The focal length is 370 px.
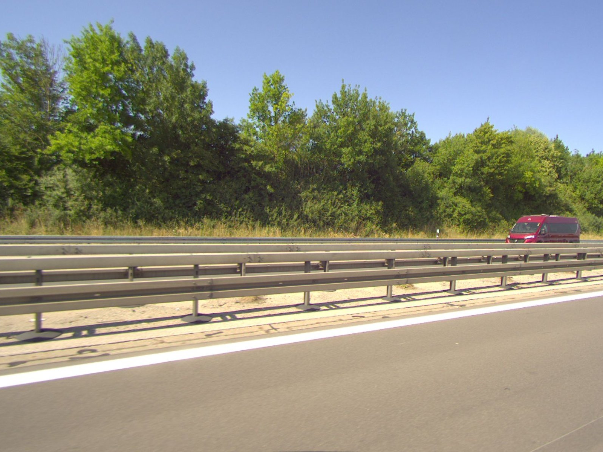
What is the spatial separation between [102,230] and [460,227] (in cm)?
3006

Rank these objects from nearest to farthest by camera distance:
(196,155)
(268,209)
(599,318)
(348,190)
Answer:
(599,318)
(196,155)
(268,209)
(348,190)

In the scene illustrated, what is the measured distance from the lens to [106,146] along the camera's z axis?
66.5ft

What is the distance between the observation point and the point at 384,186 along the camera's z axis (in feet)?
106

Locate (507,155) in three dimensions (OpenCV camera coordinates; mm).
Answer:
(23262, -7618, 40950)

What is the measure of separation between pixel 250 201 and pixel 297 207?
11.0 feet

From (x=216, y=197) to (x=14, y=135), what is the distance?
11.2 m

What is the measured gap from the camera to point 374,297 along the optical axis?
7568mm

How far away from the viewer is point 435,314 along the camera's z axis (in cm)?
644

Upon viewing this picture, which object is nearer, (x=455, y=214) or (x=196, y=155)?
(x=196, y=155)

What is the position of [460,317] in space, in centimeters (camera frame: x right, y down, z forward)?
(275, 151, 627)

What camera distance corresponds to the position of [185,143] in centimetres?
2493

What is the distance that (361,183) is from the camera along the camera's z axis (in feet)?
100

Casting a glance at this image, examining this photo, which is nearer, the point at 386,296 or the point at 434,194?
the point at 386,296

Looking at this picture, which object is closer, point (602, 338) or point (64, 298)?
point (64, 298)

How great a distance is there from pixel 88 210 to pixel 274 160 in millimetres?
12205

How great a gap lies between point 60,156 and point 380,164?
23.3 metres

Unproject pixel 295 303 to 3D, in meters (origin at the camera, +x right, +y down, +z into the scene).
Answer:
(-0.10, 1.37, 6.86)

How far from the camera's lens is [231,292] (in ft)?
19.1

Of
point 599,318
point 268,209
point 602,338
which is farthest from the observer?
point 268,209

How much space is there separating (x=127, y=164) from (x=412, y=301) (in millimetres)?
22990

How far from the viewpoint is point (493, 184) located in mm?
39941

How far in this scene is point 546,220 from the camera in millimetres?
27163
